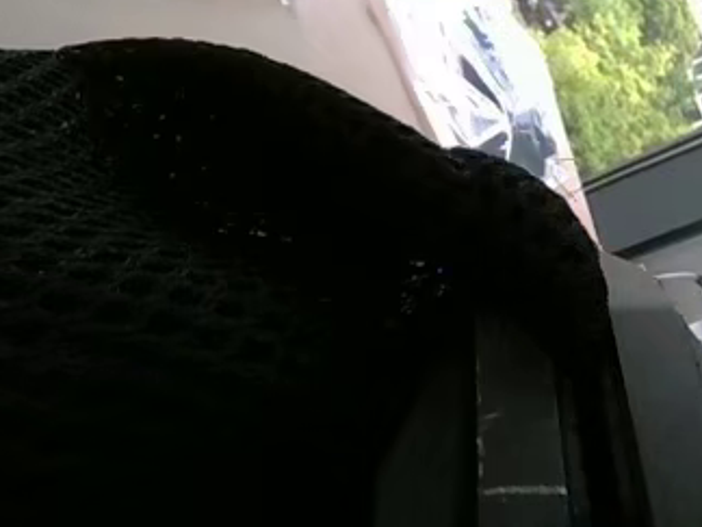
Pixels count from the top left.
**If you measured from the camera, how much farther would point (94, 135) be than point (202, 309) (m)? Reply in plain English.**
Point (94, 135) is farther from the camera than point (202, 309) by 0.038m.

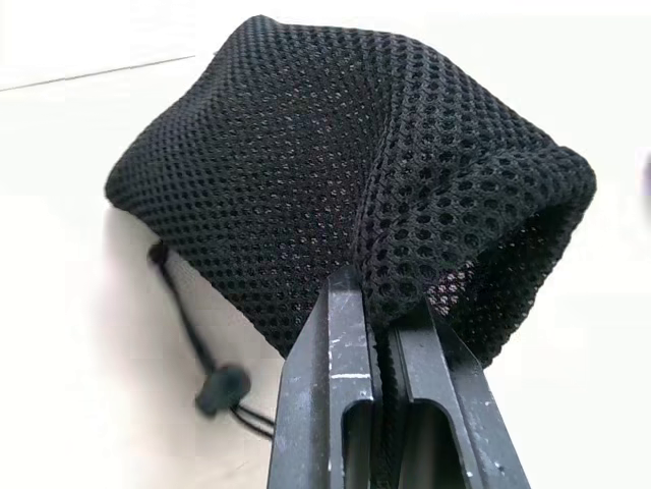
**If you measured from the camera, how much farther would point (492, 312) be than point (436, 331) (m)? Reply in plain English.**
Point (492, 312) is farther from the camera than point (436, 331) by 0.035m.

